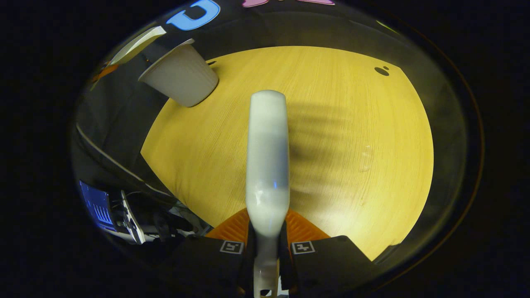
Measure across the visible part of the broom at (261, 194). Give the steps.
Physical size ≈ 3.5 cm
Opposite edges: (245, 194), (289, 194)
Apparent size = 289 − 245 = 44 px
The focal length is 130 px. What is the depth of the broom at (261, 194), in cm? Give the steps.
Distance = focal length × physical size / apparent size = 130 × 3.5 / 44 = 10.3 cm
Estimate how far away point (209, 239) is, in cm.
6.4
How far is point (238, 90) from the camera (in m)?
0.34
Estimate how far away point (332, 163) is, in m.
0.21
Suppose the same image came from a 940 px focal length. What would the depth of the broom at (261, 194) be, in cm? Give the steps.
Distance = focal length × physical size / apparent size = 940 × 3.5 / 44 = 74.8 cm
